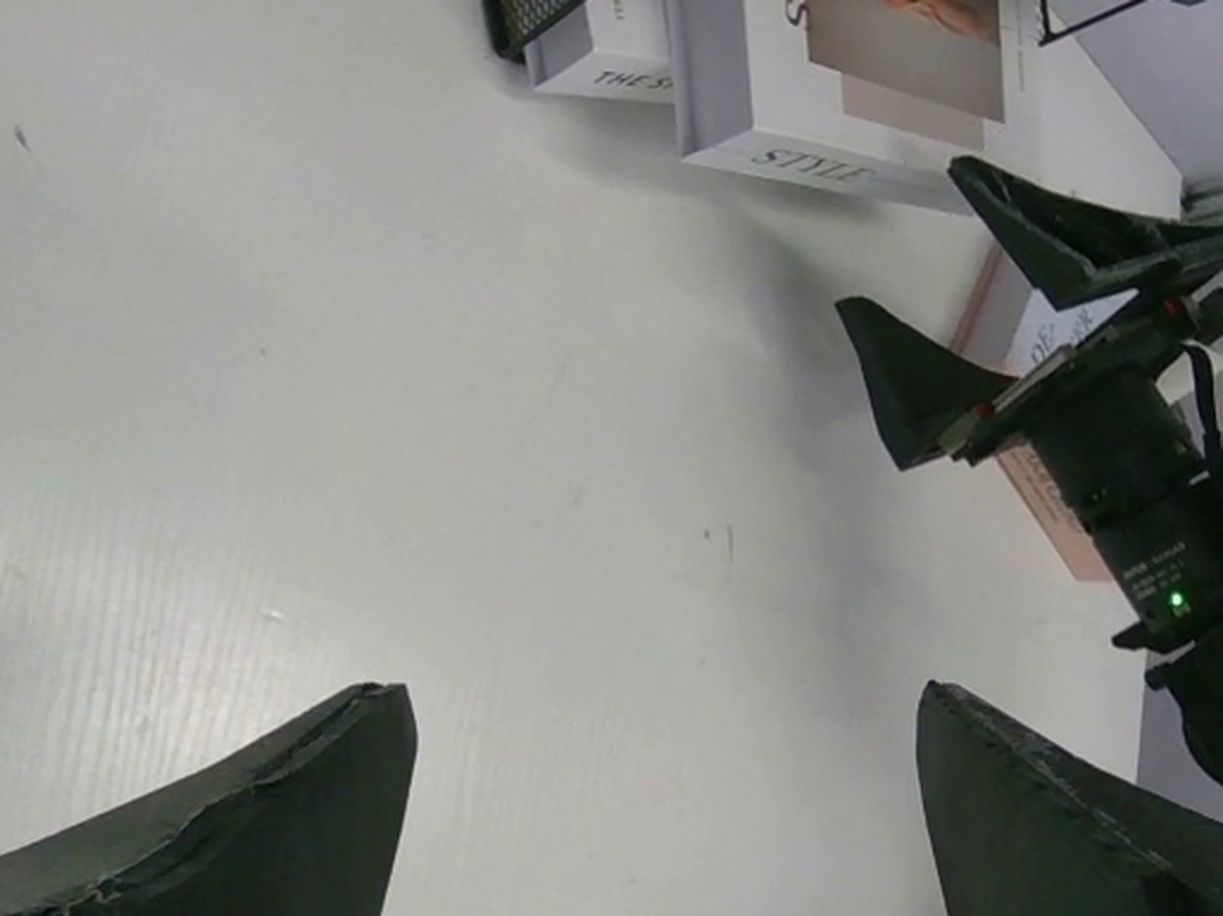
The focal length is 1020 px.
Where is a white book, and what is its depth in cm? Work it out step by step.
Position in the image: (596, 58)
Edges: (527, 51), (669, 51)
Size in pixels = 669 - 527 = 142 px
True size ~ 5.8 cm
Distance = focal length * true size / size in pixels = 1020 * 5.8 / 142 = 41.7 cm
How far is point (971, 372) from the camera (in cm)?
50.8
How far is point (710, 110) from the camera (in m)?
0.402
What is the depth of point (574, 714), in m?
0.437
